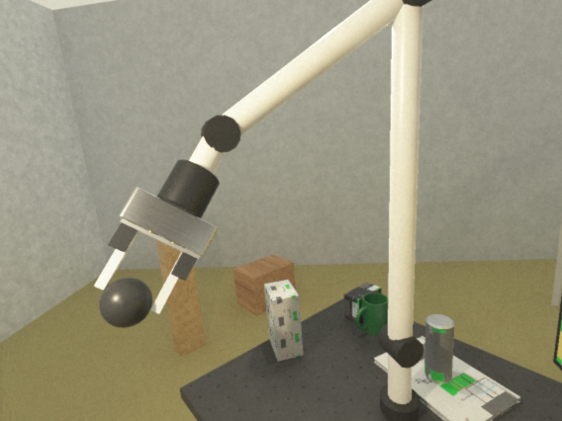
<question>distance from camera to the box @ (284, 319)? Answer in inches. Reply in plain English.</question>
<answer>The depth is 31.4 inches.</answer>
<question>distance from camera to the mug @ (373, 313)? Answer in inches. Reply in plain English.</question>
<answer>The depth is 34.4 inches.</answer>
<question>distance from camera to the book @ (460, 394)? Answer in inches. Reply in plain English.</question>
<answer>The depth is 26.3 inches.</answer>
<question>distance from camera to the ball @ (126, 302)? Answer in inches. Reply in plain English.</question>
<answer>The depth is 16.8 inches.</answer>
<question>distance from camera to point (189, 281)? Answer in inches. Reply in plain English.</question>
<answer>The depth is 78.9 inches.</answer>
<question>distance from camera to point (41, 370)? Answer in inches. Reply in plain English.</question>
<answer>The depth is 79.4 inches.</answer>
